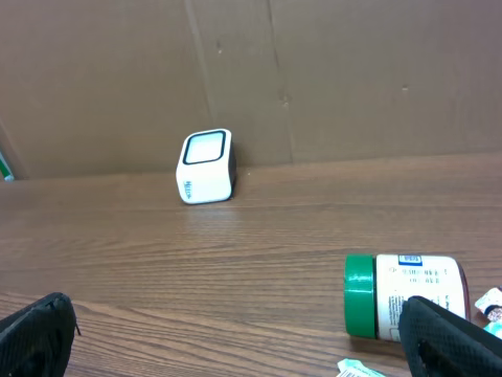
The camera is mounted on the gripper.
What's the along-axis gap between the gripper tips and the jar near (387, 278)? 13.4 cm
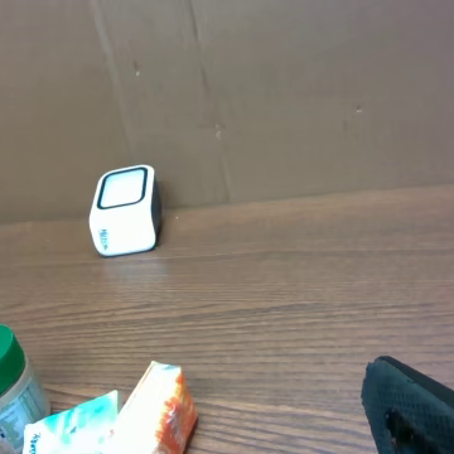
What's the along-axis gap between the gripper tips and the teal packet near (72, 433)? 12.3 cm
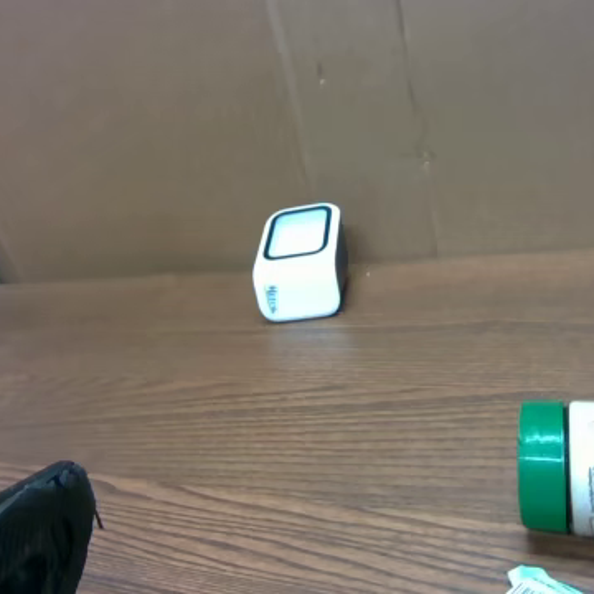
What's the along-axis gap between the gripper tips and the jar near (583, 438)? 13.4 cm
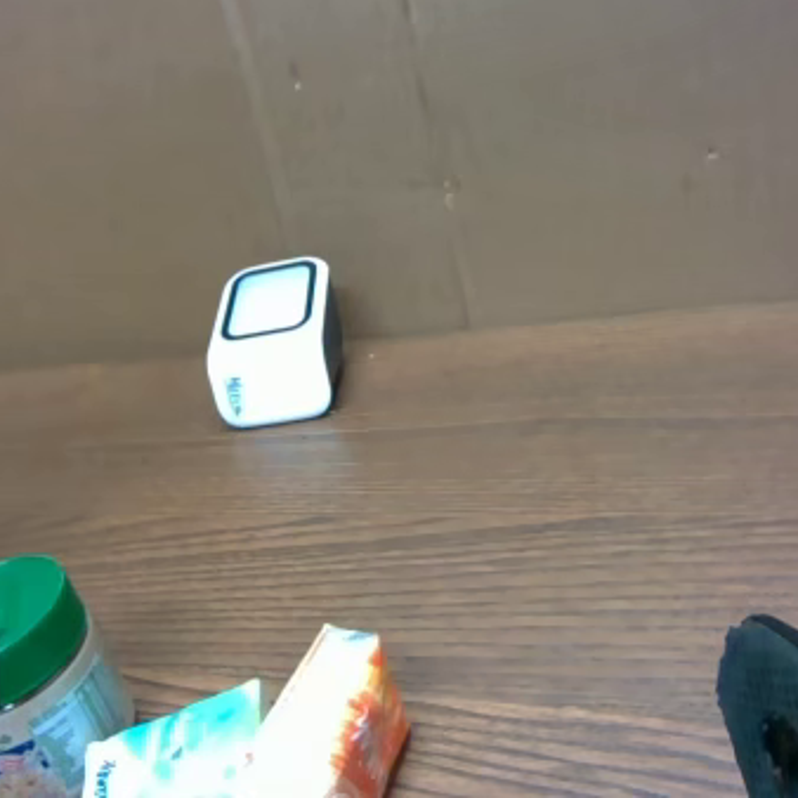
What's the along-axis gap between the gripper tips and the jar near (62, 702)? 13.3 cm
